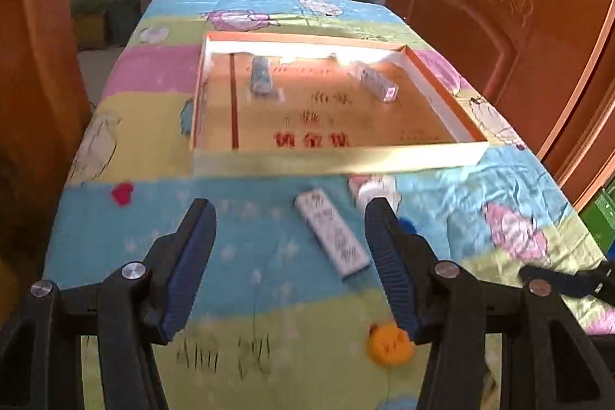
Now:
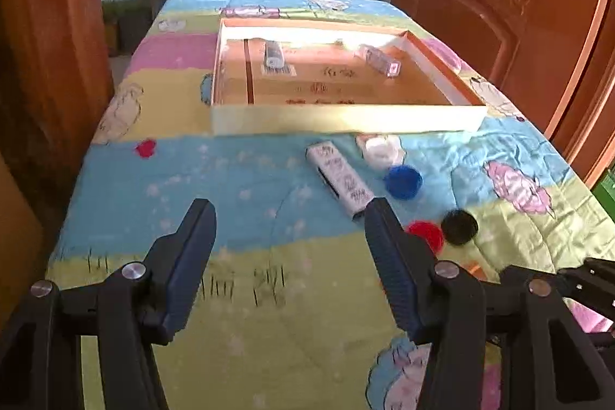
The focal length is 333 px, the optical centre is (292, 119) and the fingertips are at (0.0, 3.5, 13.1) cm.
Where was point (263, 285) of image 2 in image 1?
[248, 356]
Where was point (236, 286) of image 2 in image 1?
[220, 357]
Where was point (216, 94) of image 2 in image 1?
[197, 128]
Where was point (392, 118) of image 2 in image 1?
[388, 158]
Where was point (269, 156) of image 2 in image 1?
[254, 205]
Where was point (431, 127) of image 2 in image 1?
[428, 165]
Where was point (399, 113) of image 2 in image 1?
[397, 155]
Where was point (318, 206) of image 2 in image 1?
[306, 265]
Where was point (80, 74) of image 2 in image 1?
[48, 102]
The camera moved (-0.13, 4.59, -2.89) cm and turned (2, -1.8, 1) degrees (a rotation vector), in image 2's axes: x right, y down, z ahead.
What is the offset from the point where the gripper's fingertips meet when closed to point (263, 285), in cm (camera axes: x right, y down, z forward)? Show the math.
Match in image 1: (248, 356)
Lens distortion: too large to triangulate
Depth by eye ≈ 18.6 cm
Right of the camera ≈ -1.8 cm
Down from the camera ≈ 10.2 cm
Offset = (right, down, depth) - fingertips = (-1.8, 10.2, 18.6) - (0.0, 3.5, 13.1) = (-1.8, 6.7, 5.5) cm
Would closing now pinch that exact spot? no
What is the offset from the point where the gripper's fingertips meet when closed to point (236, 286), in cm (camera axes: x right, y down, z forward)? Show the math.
Match in image 1: (220, 357)
Lens distortion: too large to triangulate
Depth by eye ≈ 18.4 cm
Right of the camera ≈ -3.5 cm
Down from the camera ≈ 10.2 cm
Offset = (right, down, depth) - fingertips = (-3.5, 10.2, 18.4) - (0.0, 3.5, 13.1) = (-3.5, 6.7, 5.3) cm
Would closing now pinch that exact spot? no
